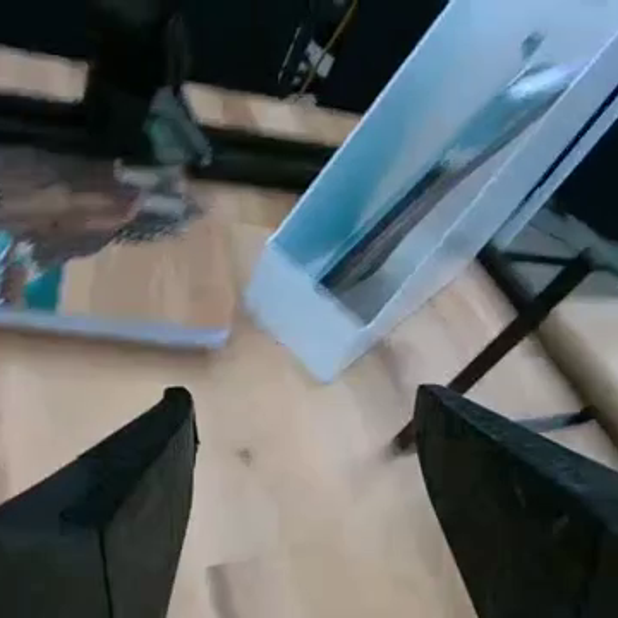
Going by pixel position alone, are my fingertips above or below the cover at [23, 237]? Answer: below
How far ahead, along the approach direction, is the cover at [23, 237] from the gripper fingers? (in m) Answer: approx. 0.25 m
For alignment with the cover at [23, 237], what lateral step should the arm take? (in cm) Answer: left 16 cm
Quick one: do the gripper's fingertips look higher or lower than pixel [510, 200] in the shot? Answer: lower
